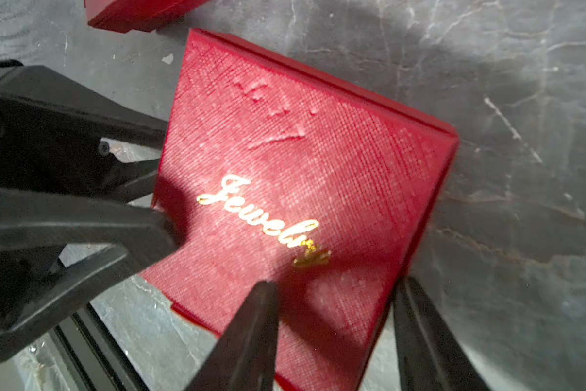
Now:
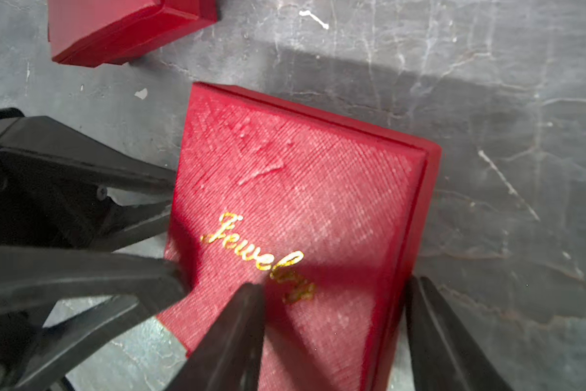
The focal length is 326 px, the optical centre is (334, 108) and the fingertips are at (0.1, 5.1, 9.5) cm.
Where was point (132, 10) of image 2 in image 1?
out of view
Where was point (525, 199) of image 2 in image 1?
[528, 143]
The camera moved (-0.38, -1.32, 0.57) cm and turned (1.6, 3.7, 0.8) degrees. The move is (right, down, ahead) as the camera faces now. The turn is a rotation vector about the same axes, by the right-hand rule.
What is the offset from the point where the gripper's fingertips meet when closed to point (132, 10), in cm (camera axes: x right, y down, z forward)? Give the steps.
In image 1: out of view, so can't triangulate
Depth ≈ 13.0 cm
Right of the camera ≈ -8.1 cm
Down from the camera ≈ -3.6 cm
Offset = (right, down, depth) − fingertips = (-8.1, -3.6, 13.0) − (0.1, 5.1, 9.5) = (-8.2, -8.7, 3.5) cm
Between the fingers? no
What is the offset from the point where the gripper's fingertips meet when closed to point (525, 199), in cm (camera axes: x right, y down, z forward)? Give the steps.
In image 1: (528, 143)
Lens distortion: small, but non-square pixels can throw off triangulation
Depth ≈ 9.7 cm
Right of the camera ≈ 5.7 cm
Down from the camera ≈ 2.5 cm
Offset = (right, down, depth) − fingertips = (5.7, 2.5, 9.7) − (0.1, 5.1, 9.5) = (5.6, -2.6, 0.2) cm
Between the fingers? no
